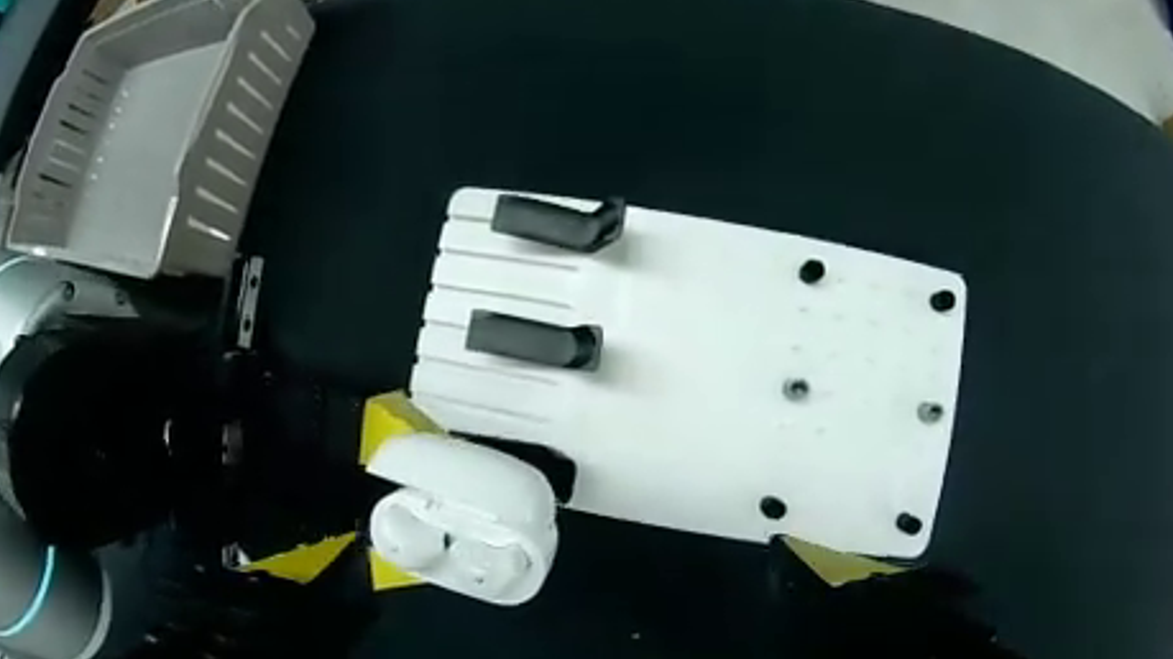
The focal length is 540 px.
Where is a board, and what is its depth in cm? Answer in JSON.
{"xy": [765, 318], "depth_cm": 26.2}
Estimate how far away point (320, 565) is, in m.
0.083
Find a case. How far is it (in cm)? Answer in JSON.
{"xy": [463, 524], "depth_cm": 12.9}
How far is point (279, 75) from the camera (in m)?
0.323
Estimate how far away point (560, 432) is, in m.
0.274
